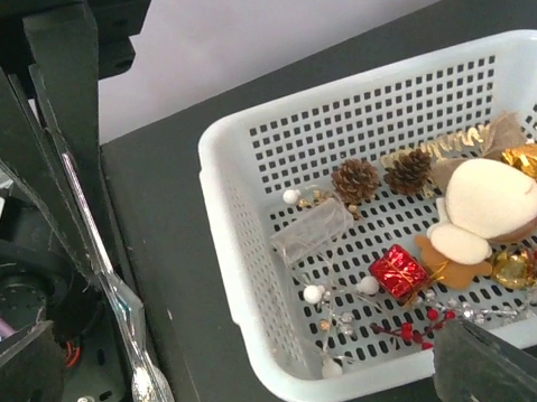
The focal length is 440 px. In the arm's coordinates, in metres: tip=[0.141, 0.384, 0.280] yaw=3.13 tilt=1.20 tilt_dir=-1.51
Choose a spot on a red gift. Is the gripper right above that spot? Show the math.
Red gift: at (396, 270)
Spot straight below the gripper: below the picture
Offset right in the picture ≈ 0.079 m
Offset up in the picture ≈ 0.148 m
Picture right, in the arm's axes = (cos(yaw), sin(yaw)) = (cos(3.13), sin(3.13)) = (-1.000, 0.012)
Picture up, in the arm's axes = (-sin(yaw), cos(yaw)) = (-0.012, -1.000)
Move = offset right × picture right + offset up × picture up = 0.079 × (-1.000, 0.012) + 0.148 × (-0.012, -1.000) = (-0.081, -0.147) m
Goal = tip + move = (0.141, 0.384) + (-0.081, -0.147) = (0.060, 0.237) m
Distance to move = √((-0.081)² + (-0.147)²) = 0.168 m
Lined up (within 0.02 m)? 0.168 ≥ 0.02, so no
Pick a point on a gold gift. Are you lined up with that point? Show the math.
Gold gift: at (536, 160)
Spot straight below the gripper: below the picture
Offset right in the picture ≈ 0.219 m
Offset up in the picture ≈ 0.239 m
Picture right, in the arm's axes = (cos(yaw), sin(yaw)) = (cos(3.13), sin(3.13)) = (-1.000, 0.012)
Picture up, in the arm's axes = (-sin(yaw), cos(yaw)) = (-0.012, -1.000)
Move = offset right × picture right + offset up × picture up = 0.219 × (-1.000, 0.012) + 0.239 × (-0.012, -1.000) = (-0.222, -0.236) m
Goal = tip + move = (0.141, 0.384) + (-0.222, -0.236) = (-0.081, 0.148) m
Distance to move = √((-0.222)² + (-0.236)²) = 0.324 m
Lined up (within 0.02 m)? 0.324 ≥ 0.02, so no
